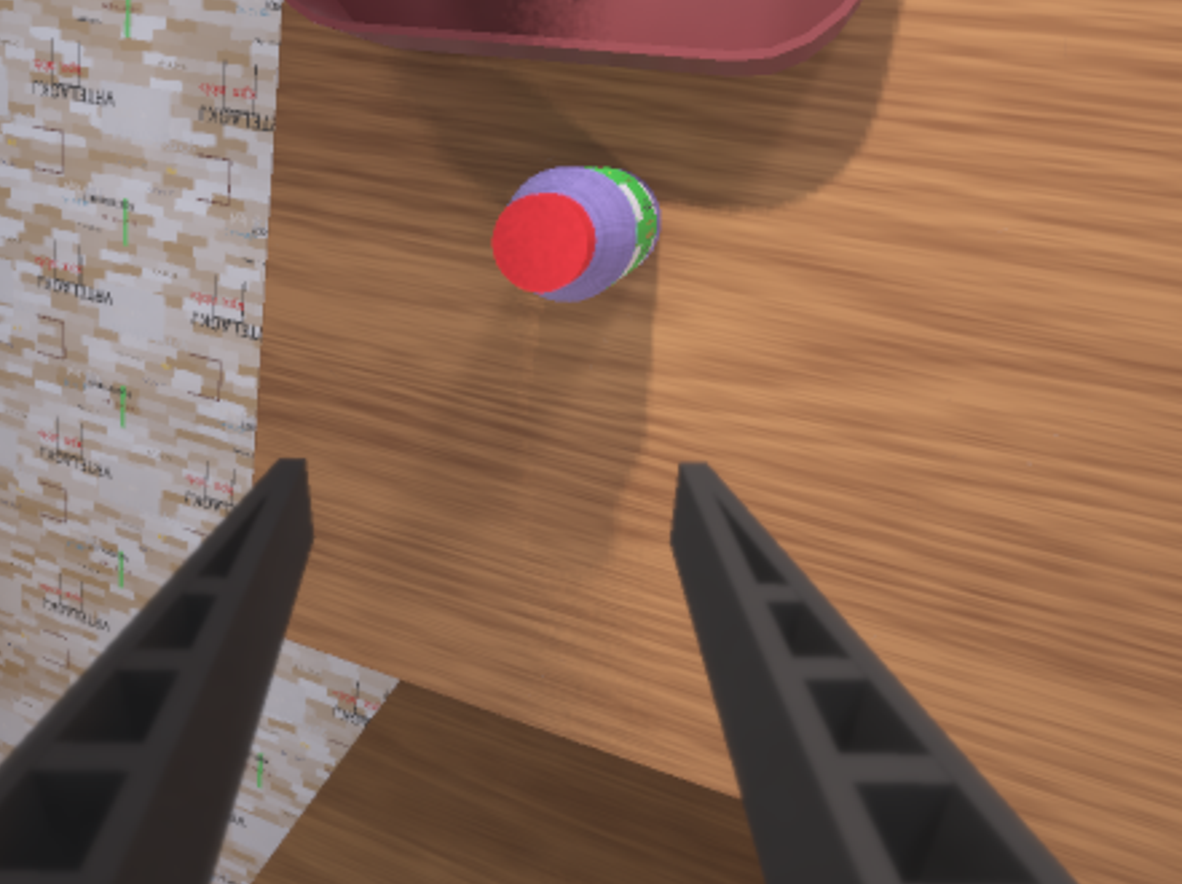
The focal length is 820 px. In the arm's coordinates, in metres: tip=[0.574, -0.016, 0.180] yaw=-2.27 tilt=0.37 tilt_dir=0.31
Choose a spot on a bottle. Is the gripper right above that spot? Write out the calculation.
Bottle: pixel (566, 237)
Spot straight below the gripper: (679, 279)
Offset right in the image: about -0.023 m
Offset up in the image: about 0.025 m
Image right, in the arm's axes = (cos(yaw), sin(yaw)) = (cos(-2.27), sin(-2.27)) = (-0.644, -0.765)
Image up, in the arm's axes = (-sin(yaw), cos(yaw)) = (0.765, -0.644)
Move = offset right * image right + offset up * image up = -0.023 * (-0.644, -0.765) + 0.025 * (0.765, -0.644) = (0.034, 0.001) m
New position = tip + move = (0.574, -0.016) + (0.034, 0.001) = (0.608, -0.015) m
Length of the move = sqrt(0.034^2 + 0.001^2) = 0.034 m
Lined up (within 0.02 m)? 0.034 >= 0.02, so no
